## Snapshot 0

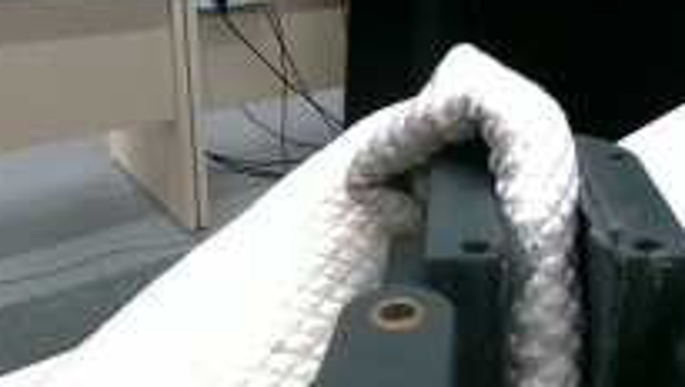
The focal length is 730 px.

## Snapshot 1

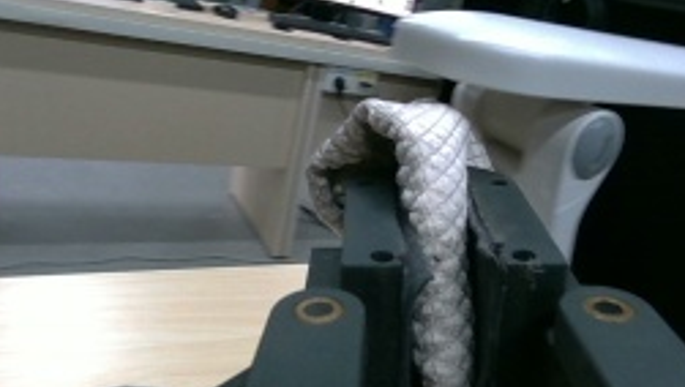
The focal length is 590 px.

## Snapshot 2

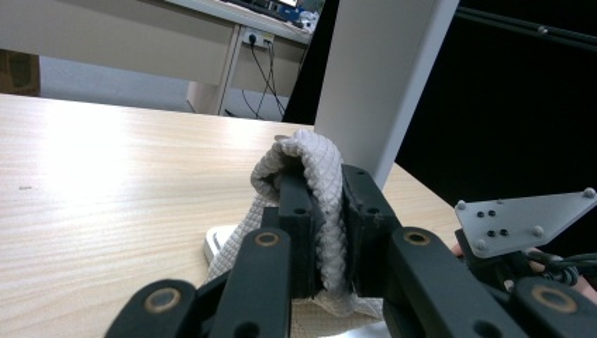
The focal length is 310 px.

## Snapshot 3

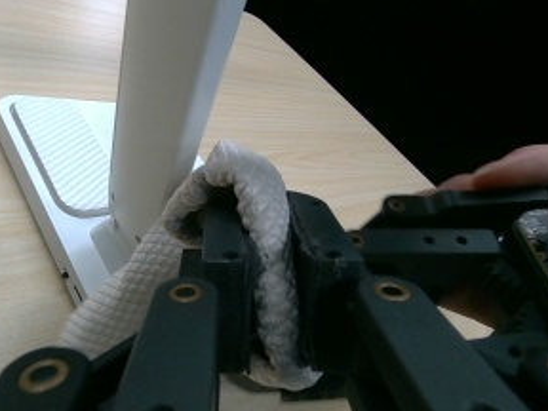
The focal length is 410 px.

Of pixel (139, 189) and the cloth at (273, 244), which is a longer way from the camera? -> Pixel (139, 189).
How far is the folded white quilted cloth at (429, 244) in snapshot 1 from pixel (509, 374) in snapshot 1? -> 21 mm.
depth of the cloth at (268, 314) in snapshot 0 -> 120 mm.
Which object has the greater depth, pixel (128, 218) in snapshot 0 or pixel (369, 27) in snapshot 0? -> Pixel (128, 218) in snapshot 0.
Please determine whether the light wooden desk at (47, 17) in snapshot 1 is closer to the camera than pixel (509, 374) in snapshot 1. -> No.
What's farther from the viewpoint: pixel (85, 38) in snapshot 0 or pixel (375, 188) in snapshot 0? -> Pixel (85, 38) in snapshot 0.
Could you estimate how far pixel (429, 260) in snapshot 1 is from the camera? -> 87 mm.
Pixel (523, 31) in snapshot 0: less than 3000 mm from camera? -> Yes.
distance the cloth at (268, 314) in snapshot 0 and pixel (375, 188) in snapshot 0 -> 27 mm.
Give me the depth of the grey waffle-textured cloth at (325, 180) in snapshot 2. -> 92 mm.
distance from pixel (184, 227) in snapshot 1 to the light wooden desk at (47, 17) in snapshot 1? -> 873 mm.
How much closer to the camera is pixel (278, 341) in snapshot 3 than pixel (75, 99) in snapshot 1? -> 1483 mm.
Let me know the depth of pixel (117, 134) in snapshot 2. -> 405 mm.
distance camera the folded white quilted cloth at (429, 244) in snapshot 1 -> 88 mm.
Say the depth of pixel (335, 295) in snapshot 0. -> 121 mm.
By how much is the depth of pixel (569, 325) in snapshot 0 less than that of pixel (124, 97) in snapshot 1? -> 1527 mm.
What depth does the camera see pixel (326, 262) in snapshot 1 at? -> 87 mm.
